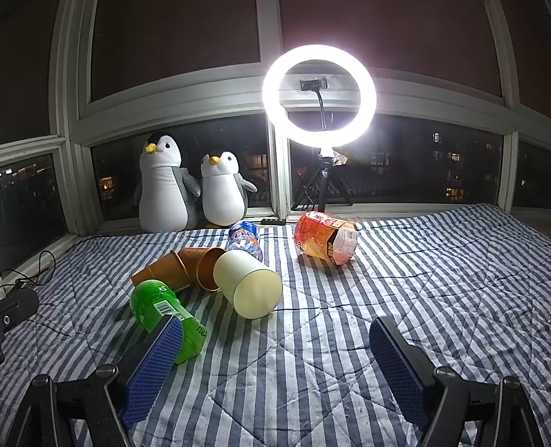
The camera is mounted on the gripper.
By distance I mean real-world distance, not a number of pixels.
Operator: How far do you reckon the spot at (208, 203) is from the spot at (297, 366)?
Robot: 53.2 centimeters
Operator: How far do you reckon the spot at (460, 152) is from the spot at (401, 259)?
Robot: 58.7 centimeters
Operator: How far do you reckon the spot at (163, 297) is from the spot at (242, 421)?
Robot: 18.0 centimeters
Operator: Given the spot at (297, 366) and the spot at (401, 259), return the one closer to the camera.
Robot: the spot at (297, 366)
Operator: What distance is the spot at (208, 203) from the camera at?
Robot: 69.5 centimeters
